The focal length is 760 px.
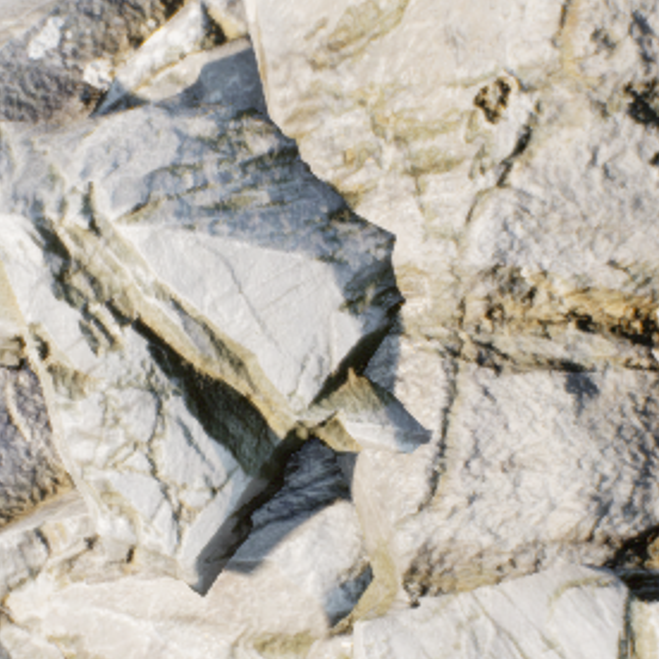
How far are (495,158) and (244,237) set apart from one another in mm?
2758

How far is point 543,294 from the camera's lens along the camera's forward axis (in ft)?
28.6

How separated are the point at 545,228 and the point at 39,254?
18.7ft

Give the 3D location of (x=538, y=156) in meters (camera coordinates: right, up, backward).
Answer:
(2.06, 1.71, -8.62)

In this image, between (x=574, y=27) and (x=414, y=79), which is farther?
(x=414, y=79)

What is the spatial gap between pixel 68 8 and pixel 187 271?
523 centimetres

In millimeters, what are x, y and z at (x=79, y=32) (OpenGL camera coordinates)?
(-3691, 4269, -11288)

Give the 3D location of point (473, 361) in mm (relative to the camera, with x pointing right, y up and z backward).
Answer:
(1506, -405, -8708)

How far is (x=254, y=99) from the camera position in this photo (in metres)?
10.4

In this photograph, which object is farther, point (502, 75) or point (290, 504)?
point (290, 504)

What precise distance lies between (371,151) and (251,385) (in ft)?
9.99

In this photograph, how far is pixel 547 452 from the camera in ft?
27.9

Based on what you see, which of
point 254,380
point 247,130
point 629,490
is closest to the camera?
point 629,490

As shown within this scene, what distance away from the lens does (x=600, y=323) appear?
340 inches

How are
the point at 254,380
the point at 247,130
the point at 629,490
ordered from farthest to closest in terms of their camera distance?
the point at 247,130 → the point at 254,380 → the point at 629,490

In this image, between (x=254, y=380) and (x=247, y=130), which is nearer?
(x=254, y=380)

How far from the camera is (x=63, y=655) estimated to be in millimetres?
9813

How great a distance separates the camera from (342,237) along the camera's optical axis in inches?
354

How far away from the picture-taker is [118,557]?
31.6ft

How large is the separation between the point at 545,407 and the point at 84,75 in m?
7.83

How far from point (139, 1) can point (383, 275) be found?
574 centimetres

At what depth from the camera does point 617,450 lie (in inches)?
331

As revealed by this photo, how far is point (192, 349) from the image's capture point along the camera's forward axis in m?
9.00
